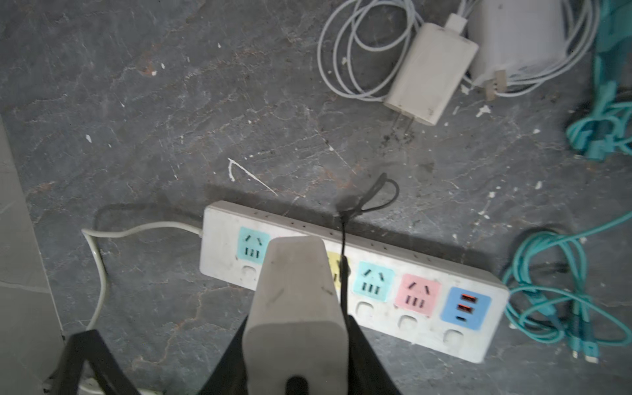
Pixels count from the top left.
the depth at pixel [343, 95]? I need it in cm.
21.1
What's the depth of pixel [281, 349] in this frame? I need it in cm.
6.5
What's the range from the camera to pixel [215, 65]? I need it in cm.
23.9
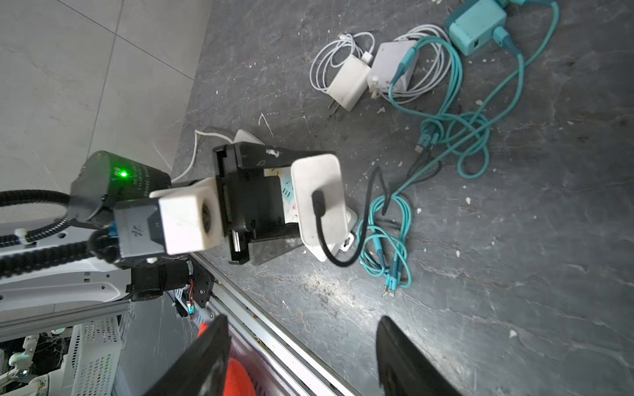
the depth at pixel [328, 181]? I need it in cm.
14.1
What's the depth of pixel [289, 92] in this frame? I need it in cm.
42.9
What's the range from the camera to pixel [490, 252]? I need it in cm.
23.1
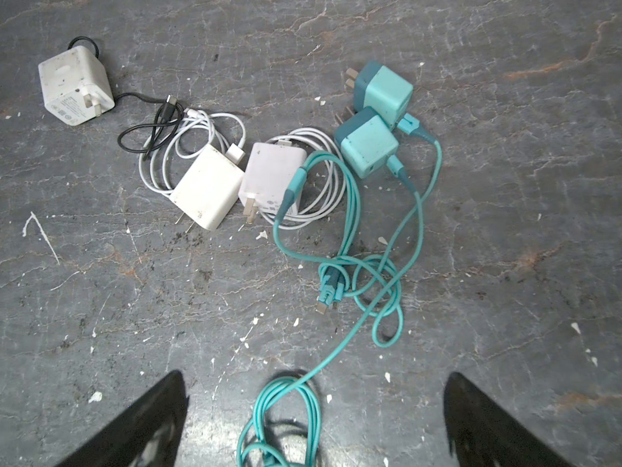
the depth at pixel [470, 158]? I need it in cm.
23.9
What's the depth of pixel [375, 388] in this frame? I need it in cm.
21.0
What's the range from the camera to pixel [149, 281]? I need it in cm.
25.2
